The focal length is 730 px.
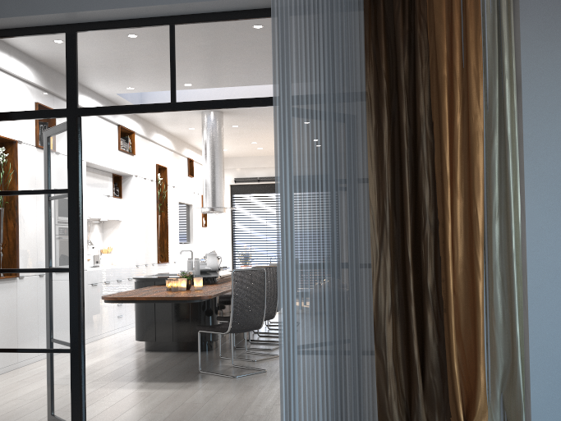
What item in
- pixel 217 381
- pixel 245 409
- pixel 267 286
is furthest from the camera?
pixel 267 286

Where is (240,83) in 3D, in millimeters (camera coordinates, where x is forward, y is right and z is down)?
(4554, -252, -793)

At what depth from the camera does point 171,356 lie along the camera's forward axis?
8118 mm

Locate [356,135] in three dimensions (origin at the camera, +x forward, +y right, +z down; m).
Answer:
(4.19, 0.43, -0.42)

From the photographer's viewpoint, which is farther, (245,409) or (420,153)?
(245,409)

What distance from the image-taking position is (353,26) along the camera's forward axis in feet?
13.9

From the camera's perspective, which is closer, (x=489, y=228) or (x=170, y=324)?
(x=489, y=228)

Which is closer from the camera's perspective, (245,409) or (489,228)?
(489,228)

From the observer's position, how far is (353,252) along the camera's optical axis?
4.15 m

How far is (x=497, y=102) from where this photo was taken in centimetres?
407

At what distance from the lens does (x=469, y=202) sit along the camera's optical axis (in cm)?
405

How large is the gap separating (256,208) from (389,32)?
13.5 meters

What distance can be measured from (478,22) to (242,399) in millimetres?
3365

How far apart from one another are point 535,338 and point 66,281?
9.33ft

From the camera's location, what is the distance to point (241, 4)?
446 cm

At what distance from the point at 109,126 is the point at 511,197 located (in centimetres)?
749

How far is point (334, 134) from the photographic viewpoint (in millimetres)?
4228

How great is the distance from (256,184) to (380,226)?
1342 cm

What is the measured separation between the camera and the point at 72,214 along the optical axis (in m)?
4.64

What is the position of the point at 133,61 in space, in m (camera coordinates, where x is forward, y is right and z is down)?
(4.65, -0.94, -0.95)

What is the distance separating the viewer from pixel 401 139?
405 centimetres

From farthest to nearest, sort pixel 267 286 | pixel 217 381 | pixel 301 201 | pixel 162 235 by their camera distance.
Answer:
pixel 162 235, pixel 267 286, pixel 217 381, pixel 301 201

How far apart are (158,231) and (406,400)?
912 cm
